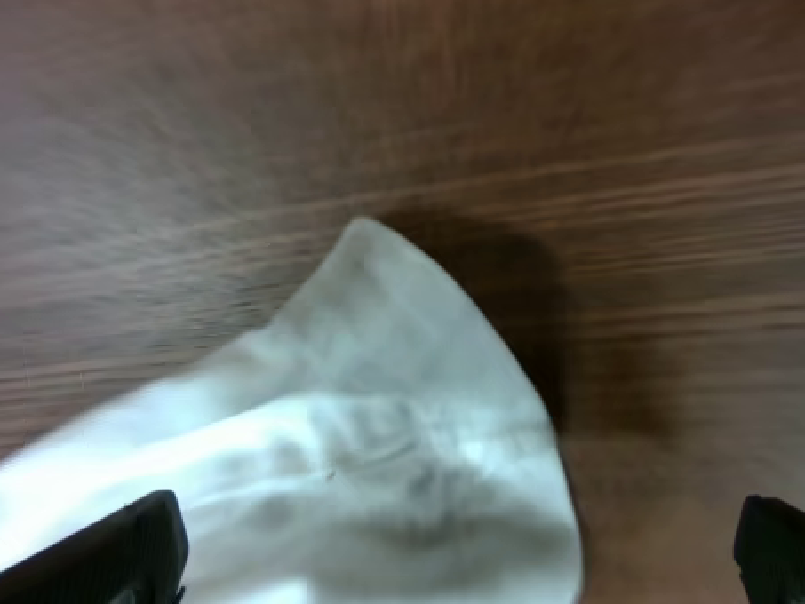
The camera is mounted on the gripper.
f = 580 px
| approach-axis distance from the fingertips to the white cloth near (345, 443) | 26 mm |
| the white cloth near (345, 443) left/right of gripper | left |
